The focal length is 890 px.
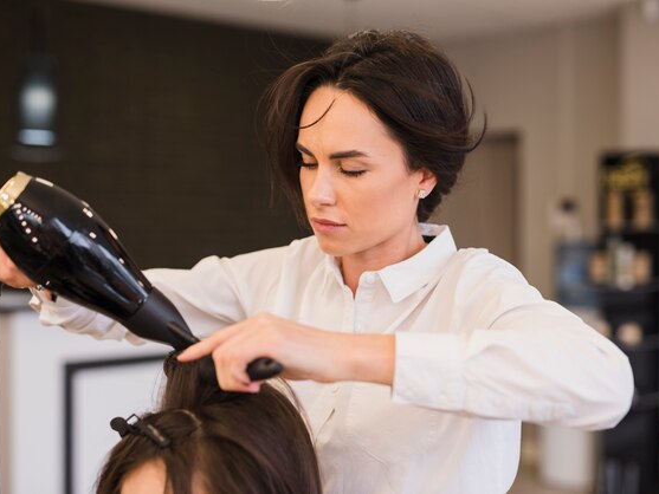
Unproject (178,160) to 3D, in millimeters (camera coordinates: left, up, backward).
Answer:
(975, 560, -5703)

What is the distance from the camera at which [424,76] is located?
121cm

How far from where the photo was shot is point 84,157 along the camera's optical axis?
210 inches

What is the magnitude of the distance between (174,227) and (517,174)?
2.54 meters

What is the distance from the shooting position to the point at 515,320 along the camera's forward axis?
3.52 ft

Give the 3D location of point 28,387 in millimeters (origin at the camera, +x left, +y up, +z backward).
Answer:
(1012, -472, -2980)

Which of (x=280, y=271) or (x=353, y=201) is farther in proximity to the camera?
(x=280, y=271)

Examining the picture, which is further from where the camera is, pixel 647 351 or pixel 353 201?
pixel 647 351

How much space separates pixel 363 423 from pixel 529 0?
12.0 ft

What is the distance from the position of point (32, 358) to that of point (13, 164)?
96.5 inches

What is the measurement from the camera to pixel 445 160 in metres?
1.26

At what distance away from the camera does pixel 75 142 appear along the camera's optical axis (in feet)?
17.4

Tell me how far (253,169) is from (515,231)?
6.41ft

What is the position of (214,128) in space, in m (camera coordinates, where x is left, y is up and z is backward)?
(0.76, 0.79, -5.89)

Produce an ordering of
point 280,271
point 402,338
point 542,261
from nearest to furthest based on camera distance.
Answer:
1. point 402,338
2. point 280,271
3. point 542,261

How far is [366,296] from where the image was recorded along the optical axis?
53.1 inches

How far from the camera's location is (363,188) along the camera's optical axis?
1163mm

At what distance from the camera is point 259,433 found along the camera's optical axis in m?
1.09

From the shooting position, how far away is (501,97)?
250 inches

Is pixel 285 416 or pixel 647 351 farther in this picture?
pixel 647 351

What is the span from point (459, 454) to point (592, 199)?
4.99m

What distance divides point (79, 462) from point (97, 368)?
332 millimetres

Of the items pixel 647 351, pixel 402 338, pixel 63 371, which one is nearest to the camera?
pixel 402 338
